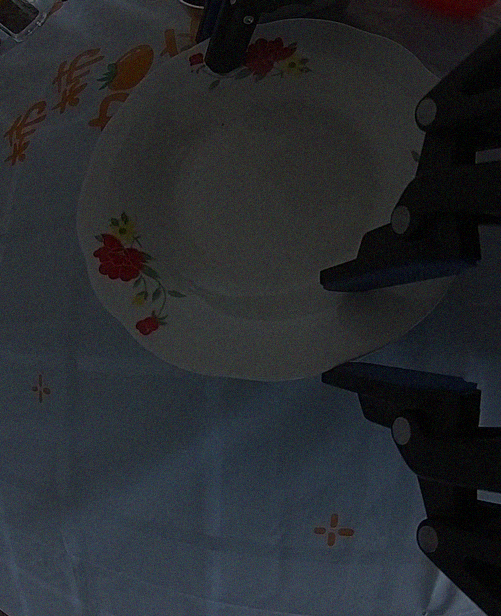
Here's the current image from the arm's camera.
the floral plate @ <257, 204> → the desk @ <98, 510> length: 218mm
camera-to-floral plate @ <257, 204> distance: 159mm
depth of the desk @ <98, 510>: 203mm
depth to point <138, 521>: 194mm
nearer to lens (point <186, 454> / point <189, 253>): point <189, 253>
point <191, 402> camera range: 195mm
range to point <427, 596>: 140mm
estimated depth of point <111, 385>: 211mm
